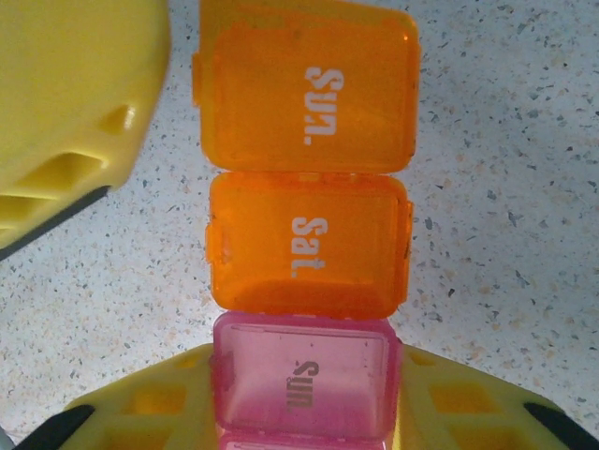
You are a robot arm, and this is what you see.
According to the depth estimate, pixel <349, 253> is 0.070 m from the camera.
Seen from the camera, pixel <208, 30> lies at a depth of 0.069 m.
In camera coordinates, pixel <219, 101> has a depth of 0.071 m.
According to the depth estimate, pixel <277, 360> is 0.075 m from the camera.
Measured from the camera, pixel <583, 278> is 0.133 m away.
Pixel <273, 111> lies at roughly 0.070 m from the camera.
